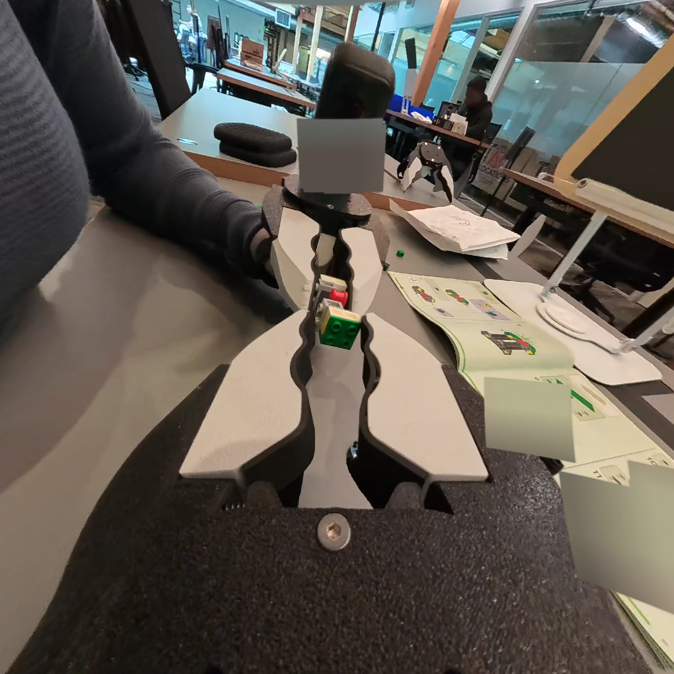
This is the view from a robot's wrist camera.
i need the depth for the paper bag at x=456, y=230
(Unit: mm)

507 millimeters or so.

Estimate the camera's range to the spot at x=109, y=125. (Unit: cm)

Somewhere near 27.2 centimeters.

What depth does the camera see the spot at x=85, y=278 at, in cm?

24.8 centimeters from the camera.

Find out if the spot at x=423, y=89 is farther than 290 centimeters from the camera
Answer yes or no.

Yes.

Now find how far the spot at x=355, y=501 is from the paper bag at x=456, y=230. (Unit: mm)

Around 489 millimeters, point to point.

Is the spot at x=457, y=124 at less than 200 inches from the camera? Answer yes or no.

Yes.

